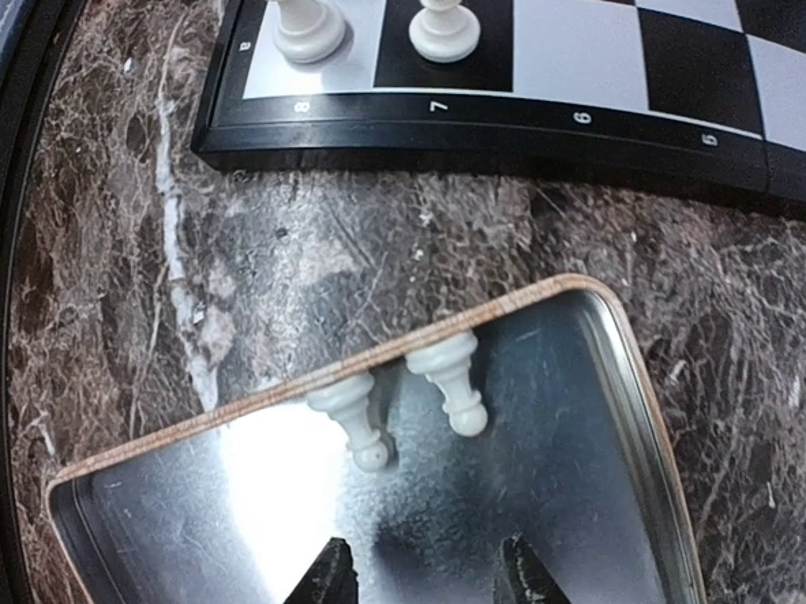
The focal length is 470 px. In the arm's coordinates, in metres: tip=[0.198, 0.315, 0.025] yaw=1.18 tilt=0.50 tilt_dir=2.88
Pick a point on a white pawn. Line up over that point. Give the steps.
White pawn: at (446, 363)
Where the gripper would land: (429, 536)
Offset right in the image ≈ 0.005 m
Offset up in the image ≈ 0.043 m
Image right, in the arm's axes = (cos(yaw), sin(yaw)) = (cos(1.18), sin(1.18)) = (0.381, 0.925)
Image up, in the arm's axes = (-sin(yaw), cos(yaw)) = (-0.925, 0.381)
Move = offset right * image right + offset up * image up = 0.005 * (0.381, 0.925) + 0.043 * (-0.925, 0.381) = (-0.038, 0.021) m
Target = tip + move = (0.198, 0.315) + (-0.038, 0.021) = (0.160, 0.336) m
Distance to move = sqrt((-0.038)^2 + 0.021^2) = 0.043 m
Lined up already (within 0.02 m)? 0.043 >= 0.02, so no
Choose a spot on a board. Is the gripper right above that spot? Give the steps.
Board: at (741, 93)
Where the gripper would land: (429, 536)
Offset right in the image ≈ 0.080 m
Offset up in the image ≈ 0.108 m
Image right, in the arm's axes = (cos(yaw), sin(yaw)) = (cos(1.18), sin(1.18)) = (0.381, 0.925)
Image up, in the arm's axes = (-sin(yaw), cos(yaw)) = (-0.925, 0.381)
Move = offset right * image right + offset up * image up = 0.080 * (0.381, 0.925) + 0.108 * (-0.925, 0.381) = (-0.069, 0.115) m
Target = tip + move = (0.198, 0.315) + (-0.069, 0.115) = (0.129, 0.430) m
Distance to move = sqrt((-0.069)^2 + 0.115^2) = 0.134 m
Lined up (within 0.02 m)? 0.134 >= 0.02, so no
